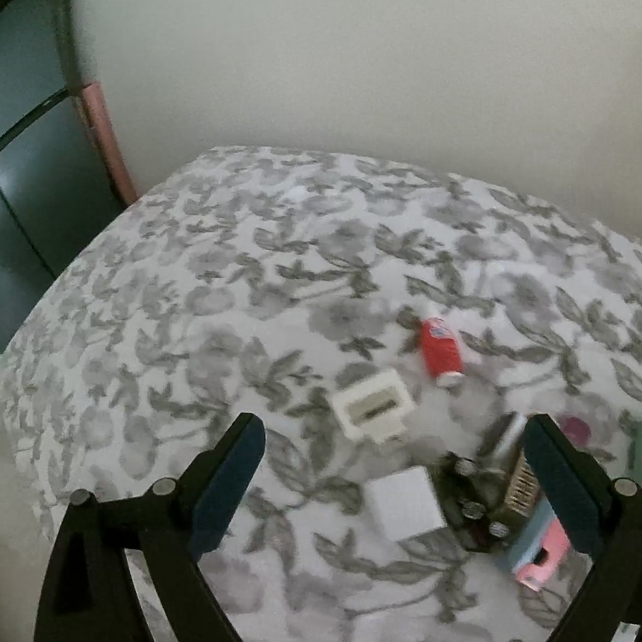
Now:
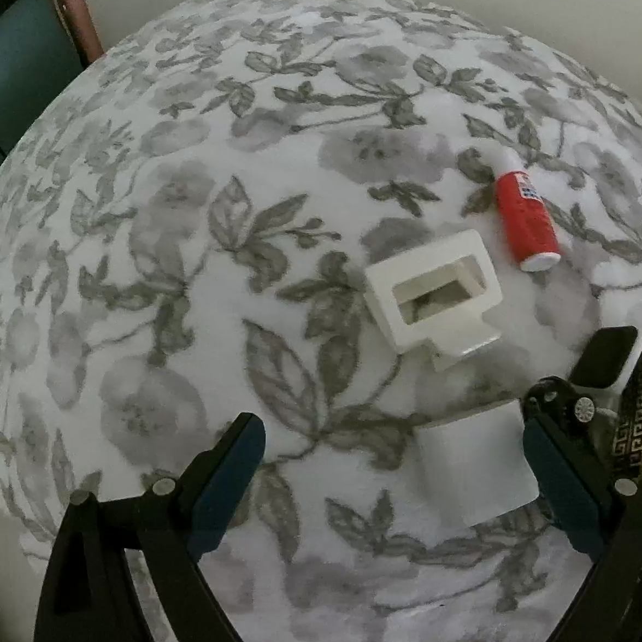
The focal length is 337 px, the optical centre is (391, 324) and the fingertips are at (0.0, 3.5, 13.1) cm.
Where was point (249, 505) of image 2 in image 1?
[264, 536]
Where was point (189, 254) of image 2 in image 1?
[229, 387]
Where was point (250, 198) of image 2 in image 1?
[266, 353]
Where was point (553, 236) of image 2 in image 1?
[459, 360]
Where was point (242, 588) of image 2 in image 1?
[255, 595]
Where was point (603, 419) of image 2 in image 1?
[493, 476]
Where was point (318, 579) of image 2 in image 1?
[307, 588]
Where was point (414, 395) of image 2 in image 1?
[366, 469]
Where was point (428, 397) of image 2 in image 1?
[376, 471]
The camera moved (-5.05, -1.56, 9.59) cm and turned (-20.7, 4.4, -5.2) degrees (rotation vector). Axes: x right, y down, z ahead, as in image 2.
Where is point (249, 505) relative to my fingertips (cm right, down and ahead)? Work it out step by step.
Match in image 1: (264, 536)
Lens distortion: too large to triangulate
Depth by eye: about 12.4 cm
Right of the camera: about -6.3 cm
Down from the camera: about 8.0 cm
From the fingertips = (right, down, depth) - fingertips = (-6.3, 8.0, 12.4) - (0.0, 3.5, 13.1) = (-6.3, 4.5, -0.7) cm
If I closed now, would that point be between the fingertips? no
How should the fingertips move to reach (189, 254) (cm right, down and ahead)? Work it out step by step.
Match in image 1: (229, 387)
Lens distortion: too large to triangulate
Depth by eye: about 15.5 cm
Right of the camera: about -10.9 cm
Down from the camera: about -3.8 cm
From the fingertips = (right, down, depth) - fingertips = (-10.9, -3.8, 15.5) - (0.0, 3.5, 13.1) = (-10.9, -7.3, 2.4) cm
If I closed now, would that point be between the fingertips? no
